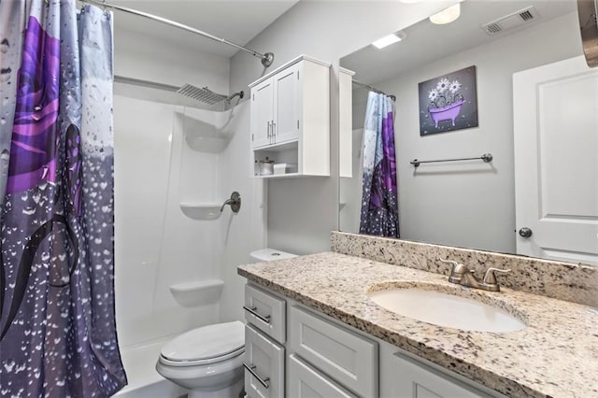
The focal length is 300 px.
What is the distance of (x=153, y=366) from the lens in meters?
2.04

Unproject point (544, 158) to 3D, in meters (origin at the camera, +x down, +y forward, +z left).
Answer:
(-0.12, 0.89, -0.74)

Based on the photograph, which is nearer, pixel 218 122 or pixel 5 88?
pixel 5 88

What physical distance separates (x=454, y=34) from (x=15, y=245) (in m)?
1.93

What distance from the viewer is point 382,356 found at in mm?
681

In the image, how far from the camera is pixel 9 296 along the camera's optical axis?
120 cm

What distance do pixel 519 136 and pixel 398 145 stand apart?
453 millimetres

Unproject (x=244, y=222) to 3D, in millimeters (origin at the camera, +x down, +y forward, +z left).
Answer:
(183, 2273, 419)

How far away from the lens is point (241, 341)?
1653mm

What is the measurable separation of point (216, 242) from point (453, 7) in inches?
89.3

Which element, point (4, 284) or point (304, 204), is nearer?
point (4, 284)

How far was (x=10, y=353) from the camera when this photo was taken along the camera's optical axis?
1198 millimetres

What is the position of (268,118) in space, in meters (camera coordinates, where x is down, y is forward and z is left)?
(-0.46, 1.67, 0.17)

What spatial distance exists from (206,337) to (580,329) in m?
1.63

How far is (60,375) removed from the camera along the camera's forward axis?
129cm

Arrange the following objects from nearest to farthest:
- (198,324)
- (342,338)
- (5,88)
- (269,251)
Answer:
(342,338)
(5,88)
(269,251)
(198,324)

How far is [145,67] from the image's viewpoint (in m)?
2.25

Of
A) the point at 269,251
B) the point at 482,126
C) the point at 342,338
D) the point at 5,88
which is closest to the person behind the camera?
the point at 342,338

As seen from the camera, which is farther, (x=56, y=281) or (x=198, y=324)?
(x=198, y=324)

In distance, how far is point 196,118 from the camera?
2529 mm

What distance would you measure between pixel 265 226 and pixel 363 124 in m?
0.99

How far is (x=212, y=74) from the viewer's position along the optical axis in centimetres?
253

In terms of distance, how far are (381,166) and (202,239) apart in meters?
1.76
